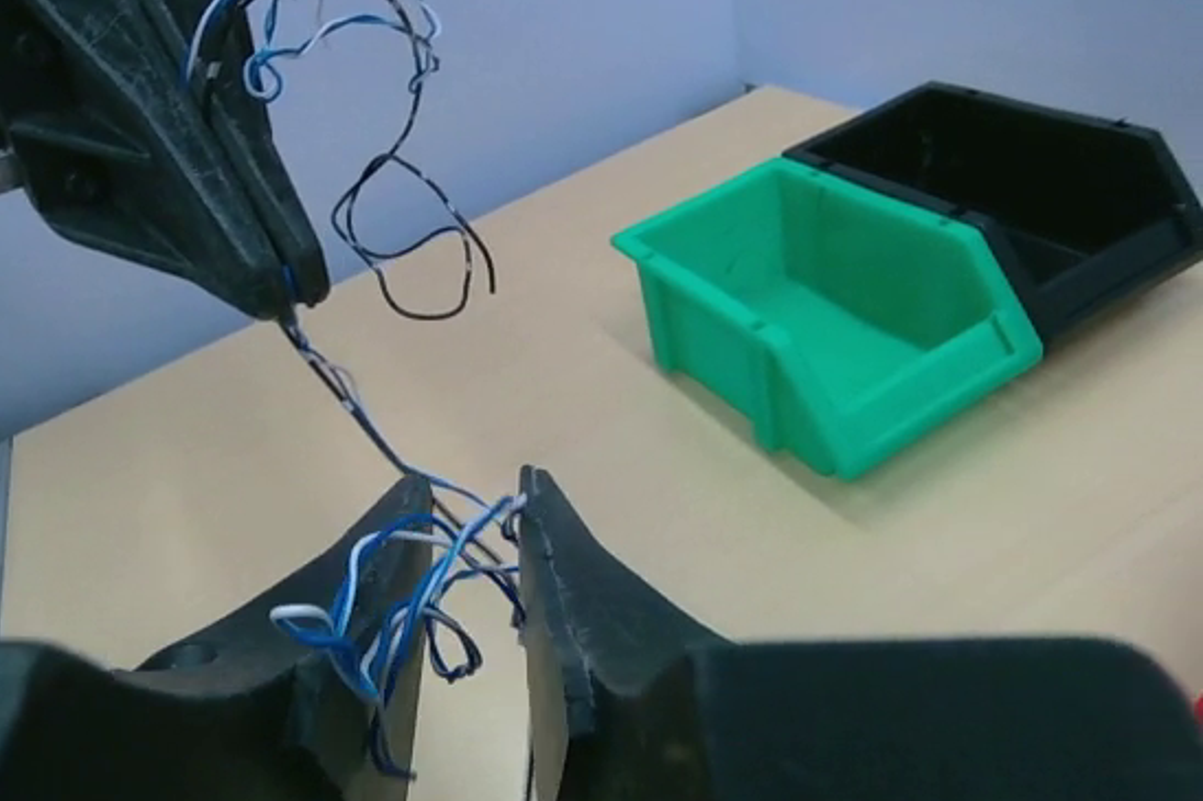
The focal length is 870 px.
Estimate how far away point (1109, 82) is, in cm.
51.4
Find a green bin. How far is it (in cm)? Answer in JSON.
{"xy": [848, 317], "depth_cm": 49.5}
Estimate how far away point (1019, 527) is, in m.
0.36
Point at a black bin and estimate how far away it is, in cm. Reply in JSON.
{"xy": [1083, 202], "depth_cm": 46.9}
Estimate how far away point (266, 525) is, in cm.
49.2
